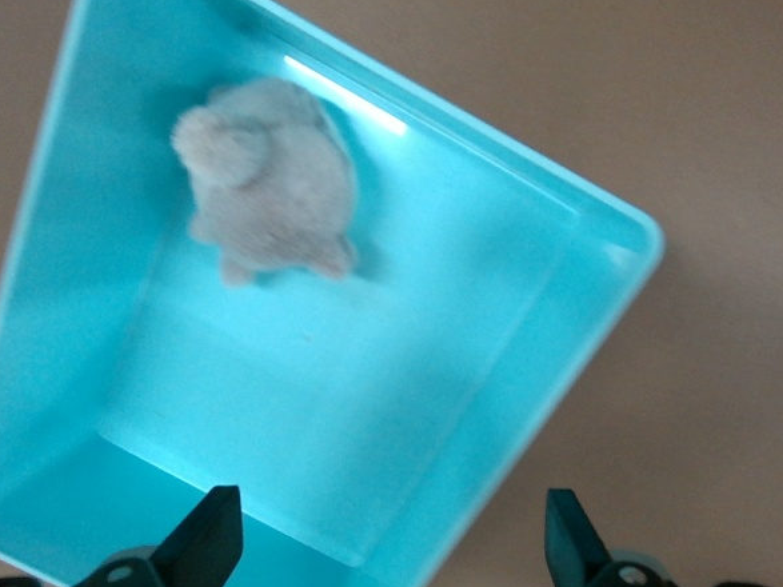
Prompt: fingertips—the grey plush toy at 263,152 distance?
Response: about 180 millimetres

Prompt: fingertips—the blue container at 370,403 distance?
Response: about 181 millimetres

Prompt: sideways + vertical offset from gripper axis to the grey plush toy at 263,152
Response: 68 millimetres to the left, 136 millimetres up

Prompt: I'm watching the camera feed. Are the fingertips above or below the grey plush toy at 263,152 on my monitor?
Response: below

